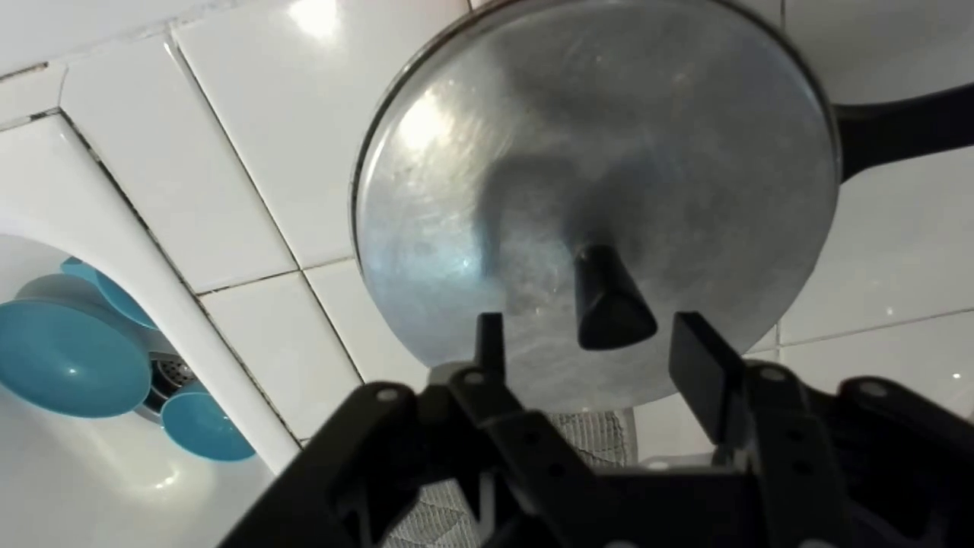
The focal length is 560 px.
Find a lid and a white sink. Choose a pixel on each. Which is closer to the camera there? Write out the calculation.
Lid: pixel (472, 229), depth ≈ 17.4 cm
White sink: pixel (95, 205), depth ≈ 24.6 cm
Compare the depths: 17.4 < 24.6
Closer: lid
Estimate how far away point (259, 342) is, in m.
0.292
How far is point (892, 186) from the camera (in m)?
0.243
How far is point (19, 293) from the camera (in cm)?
49.3
